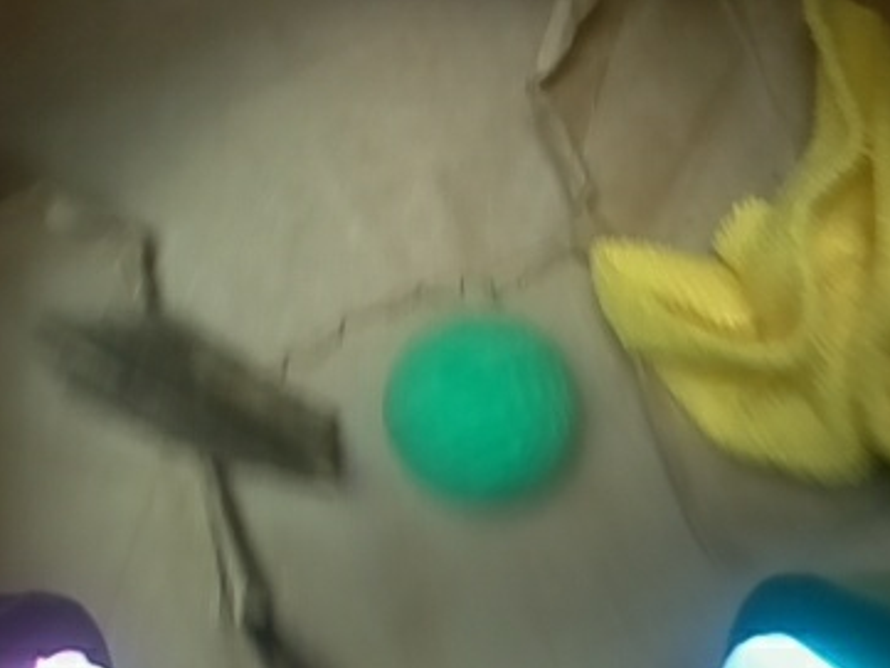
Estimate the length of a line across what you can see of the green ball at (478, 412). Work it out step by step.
Physical span: about 4.2 cm
Opposite edges: (393, 441), (573, 381)
Apparent span = sqrt((573 - 393)^2 + (441 - 381)^2) = 190 px
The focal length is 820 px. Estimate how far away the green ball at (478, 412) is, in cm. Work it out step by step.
Depth = focal length * physical span / apparent span = 820 * 4.2 / 190 = 18.1 cm
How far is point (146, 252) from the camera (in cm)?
18.7
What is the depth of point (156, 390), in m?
0.18
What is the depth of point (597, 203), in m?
0.18
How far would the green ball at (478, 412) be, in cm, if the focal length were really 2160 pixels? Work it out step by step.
Depth = focal length * physical span / apparent span = 2160 * 4.2 / 190 = 47.7 cm
